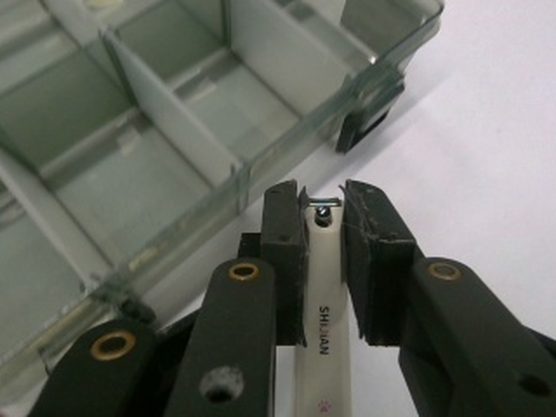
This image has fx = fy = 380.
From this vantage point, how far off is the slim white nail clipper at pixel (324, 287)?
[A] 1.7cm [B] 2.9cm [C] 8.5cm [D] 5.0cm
C

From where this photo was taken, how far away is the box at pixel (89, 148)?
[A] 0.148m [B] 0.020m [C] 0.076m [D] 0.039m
A

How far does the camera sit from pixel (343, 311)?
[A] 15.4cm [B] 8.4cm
B

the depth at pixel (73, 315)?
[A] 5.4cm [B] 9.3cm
B

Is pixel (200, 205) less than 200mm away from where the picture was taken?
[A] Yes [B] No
A

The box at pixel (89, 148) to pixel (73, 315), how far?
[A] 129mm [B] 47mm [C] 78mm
C

